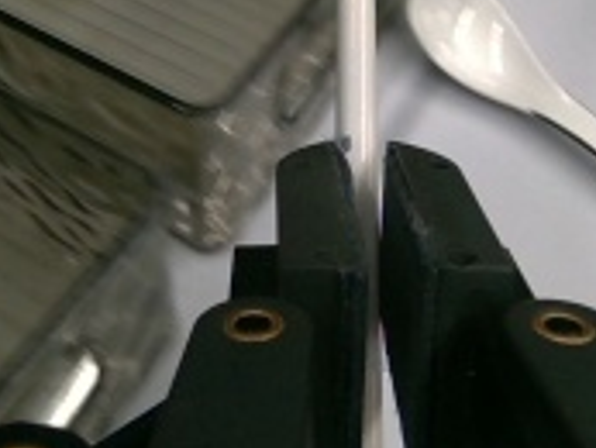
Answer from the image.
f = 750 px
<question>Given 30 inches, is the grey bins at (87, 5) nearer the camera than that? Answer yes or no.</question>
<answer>yes</answer>
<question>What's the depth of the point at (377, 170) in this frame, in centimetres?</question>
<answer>The point at (377, 170) sits about 10.3 centimetres away.</answer>
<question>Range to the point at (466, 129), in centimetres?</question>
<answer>Its depth is about 28.1 centimetres.</answer>
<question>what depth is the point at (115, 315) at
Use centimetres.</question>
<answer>Close to 18.1 centimetres.</answer>
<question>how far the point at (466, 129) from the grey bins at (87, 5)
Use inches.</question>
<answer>6.4 inches or so.</answer>
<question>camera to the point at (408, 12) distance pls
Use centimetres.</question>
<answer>28.0 centimetres or so.</answer>
